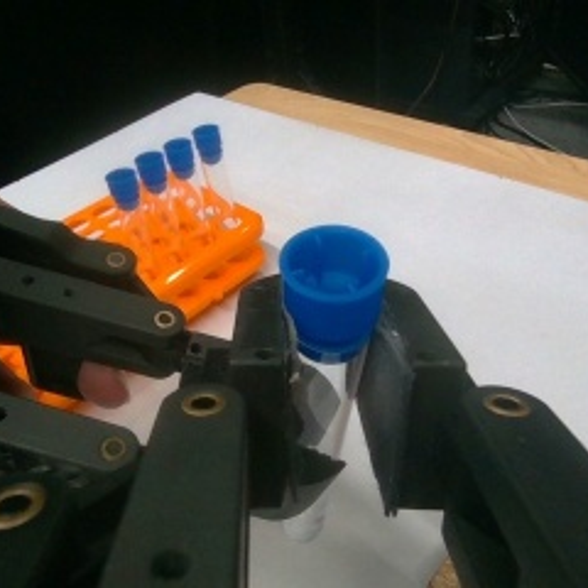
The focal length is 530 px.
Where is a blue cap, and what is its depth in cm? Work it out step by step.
Position in the image: (334, 263)
Endpoints: (285, 294), (380, 294)
Size in pixels = 380 - 285 = 95 px
Real size ~ 1.2 cm
Distance = focal length * real size / size in pixels = 530 * 1.2 / 95 = 6.7 cm
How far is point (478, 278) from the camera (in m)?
0.354
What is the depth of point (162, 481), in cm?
5.3
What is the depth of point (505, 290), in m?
0.343
